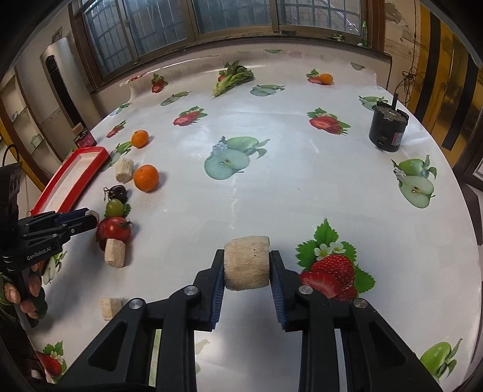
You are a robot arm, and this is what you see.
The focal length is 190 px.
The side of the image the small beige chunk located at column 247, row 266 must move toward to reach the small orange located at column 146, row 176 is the left.
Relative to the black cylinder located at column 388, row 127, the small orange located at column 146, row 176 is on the left in the image.
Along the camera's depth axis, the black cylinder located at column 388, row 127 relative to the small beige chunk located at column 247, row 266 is farther.
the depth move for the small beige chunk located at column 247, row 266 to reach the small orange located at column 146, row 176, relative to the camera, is farther
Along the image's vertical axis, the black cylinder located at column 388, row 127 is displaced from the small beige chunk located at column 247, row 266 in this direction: up.
